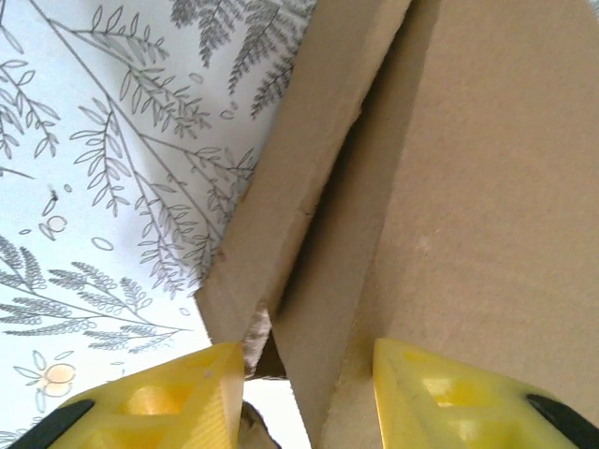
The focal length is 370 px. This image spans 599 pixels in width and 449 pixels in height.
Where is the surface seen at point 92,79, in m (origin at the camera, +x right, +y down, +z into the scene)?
(-0.069, -0.048, 0.118)

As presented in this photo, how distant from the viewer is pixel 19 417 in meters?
0.150

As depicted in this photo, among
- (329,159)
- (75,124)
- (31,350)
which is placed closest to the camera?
(329,159)

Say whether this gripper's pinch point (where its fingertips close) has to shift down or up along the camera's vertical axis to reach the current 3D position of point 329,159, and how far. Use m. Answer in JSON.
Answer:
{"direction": "up", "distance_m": 0.052}

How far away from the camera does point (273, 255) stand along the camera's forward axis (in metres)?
0.106

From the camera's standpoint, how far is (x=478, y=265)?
0.112m

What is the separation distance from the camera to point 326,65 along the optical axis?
0.114 meters

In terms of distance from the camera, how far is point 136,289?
0.151 meters

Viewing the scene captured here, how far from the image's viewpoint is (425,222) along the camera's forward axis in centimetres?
9.9

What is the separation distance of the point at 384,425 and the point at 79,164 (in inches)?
4.91

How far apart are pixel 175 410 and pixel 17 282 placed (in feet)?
0.321

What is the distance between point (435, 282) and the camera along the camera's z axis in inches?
4.05

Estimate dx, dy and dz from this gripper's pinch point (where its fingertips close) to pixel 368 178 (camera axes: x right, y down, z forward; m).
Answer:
(0.016, -0.047, 0.003)

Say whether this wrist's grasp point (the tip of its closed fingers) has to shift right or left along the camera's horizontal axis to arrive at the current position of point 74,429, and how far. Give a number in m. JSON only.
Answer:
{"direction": "left", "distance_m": 0.038}

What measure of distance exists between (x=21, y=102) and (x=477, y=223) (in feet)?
0.477

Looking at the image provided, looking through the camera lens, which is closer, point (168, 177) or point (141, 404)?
point (141, 404)

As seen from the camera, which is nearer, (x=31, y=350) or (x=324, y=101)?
(x=324, y=101)

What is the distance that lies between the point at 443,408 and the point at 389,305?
0.117 ft

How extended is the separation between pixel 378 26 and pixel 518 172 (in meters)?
0.065

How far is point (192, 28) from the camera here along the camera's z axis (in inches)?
4.88

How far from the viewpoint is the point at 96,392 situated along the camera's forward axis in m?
0.067

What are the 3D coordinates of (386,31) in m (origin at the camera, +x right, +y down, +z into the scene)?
(0.022, -0.051, 0.095)

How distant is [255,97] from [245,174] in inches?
1.21

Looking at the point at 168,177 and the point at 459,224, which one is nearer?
the point at 459,224

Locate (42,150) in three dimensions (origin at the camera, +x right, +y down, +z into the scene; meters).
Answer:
(-0.086, -0.025, 0.119)

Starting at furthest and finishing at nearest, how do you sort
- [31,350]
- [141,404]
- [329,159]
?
[31,350], [329,159], [141,404]

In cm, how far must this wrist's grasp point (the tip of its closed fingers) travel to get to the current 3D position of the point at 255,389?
12.6
